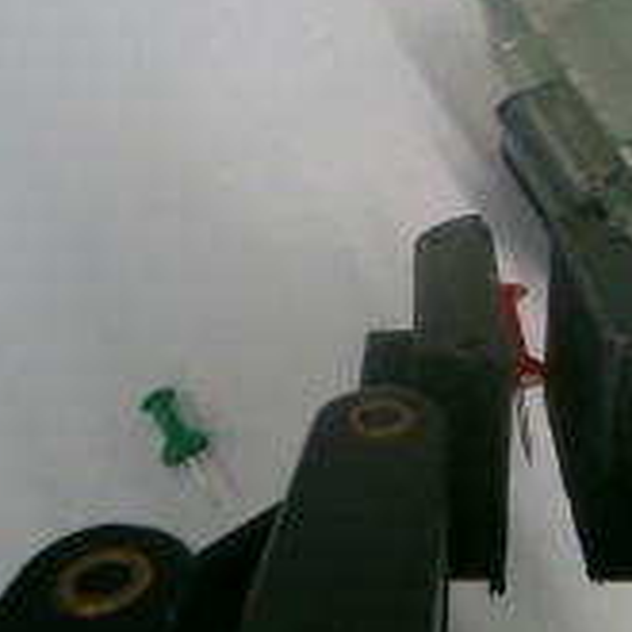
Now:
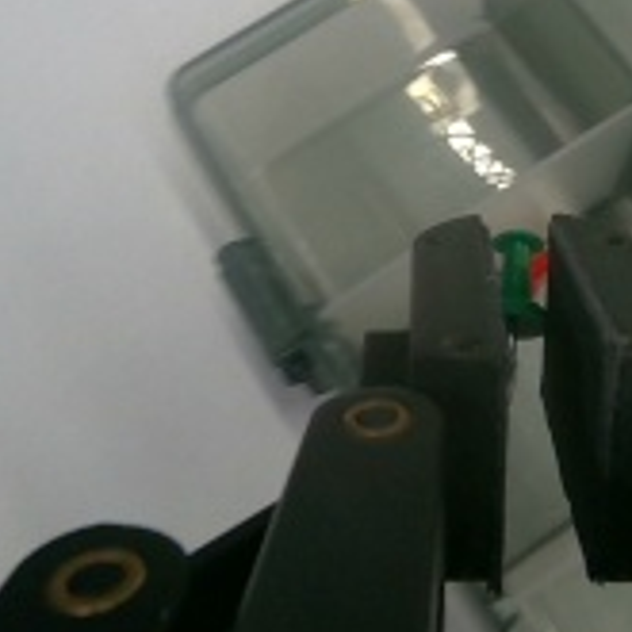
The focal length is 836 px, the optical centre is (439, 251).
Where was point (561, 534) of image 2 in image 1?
out of view
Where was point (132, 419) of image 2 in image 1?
[374, 282]
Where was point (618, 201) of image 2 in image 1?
out of view
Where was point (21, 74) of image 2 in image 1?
out of view
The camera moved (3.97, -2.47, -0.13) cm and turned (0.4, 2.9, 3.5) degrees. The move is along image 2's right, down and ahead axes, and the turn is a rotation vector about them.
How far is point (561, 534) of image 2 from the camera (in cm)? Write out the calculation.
In image 1: out of view, so can't triangulate
Depth by eye ≈ 15.1 cm
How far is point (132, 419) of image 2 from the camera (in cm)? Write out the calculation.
In image 1: (374, 282)
Lens distortion: small
With the camera's turn undone = (374, 282) rotated by (-0.4, -2.9, -3.5) degrees = (333, 293)
Shift in x = 333 - 132 = 201 px
Pixels from centre = 333 - 439 = -106 px
Depth = (focal length × move right - pixels from centre × move ahead) / shift = (836 × 3.97 - (-106) × (-0.13)) / 201 = (3318.92 - 13.78) / 201 = 3305.14 / 201 = 16.4 cm
